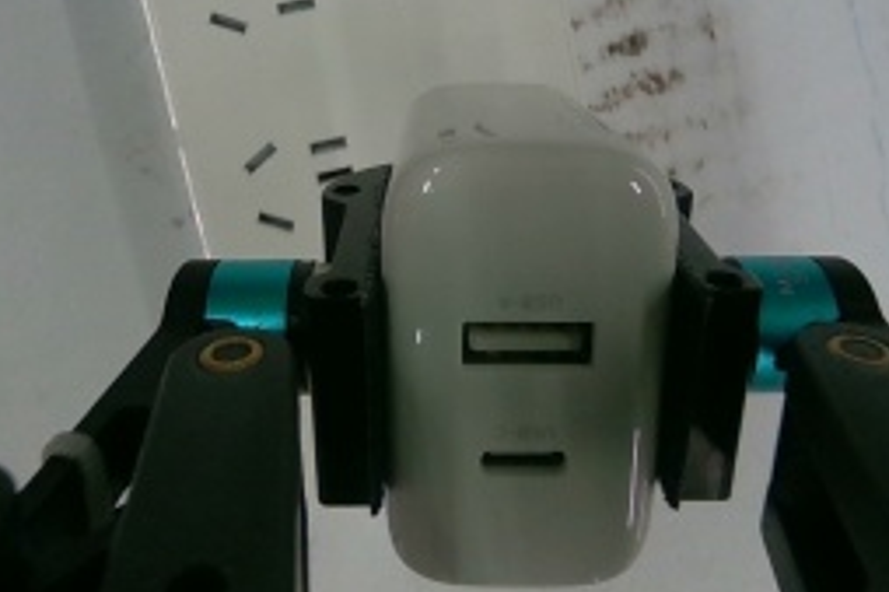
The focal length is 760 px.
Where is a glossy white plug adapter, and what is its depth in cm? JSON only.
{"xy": [530, 211], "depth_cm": 7.7}
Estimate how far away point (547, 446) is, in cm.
8.3
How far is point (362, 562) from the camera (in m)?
0.200
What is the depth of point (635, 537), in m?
0.087
